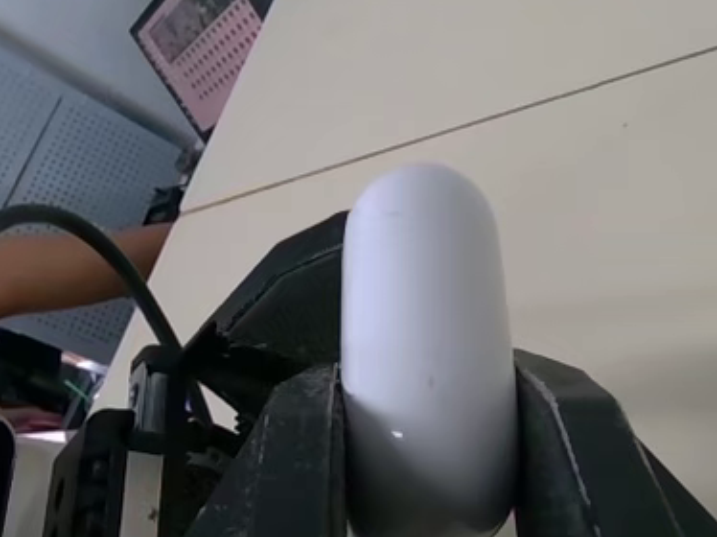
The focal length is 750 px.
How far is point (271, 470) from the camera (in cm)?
7.3
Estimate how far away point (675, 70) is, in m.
0.28
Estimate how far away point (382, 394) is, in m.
0.08
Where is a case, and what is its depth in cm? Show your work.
Position in the image: (426, 351)
Opposite edges: (342, 374), (512, 362)
Apparent span = sqrt((512 - 342)**2 + (374 - 362)**2) = 170 px
Real span ~ 1.9 cm
Depth = focal length * real span / apparent span = 750 * 1.9 / 170 = 8.4 cm
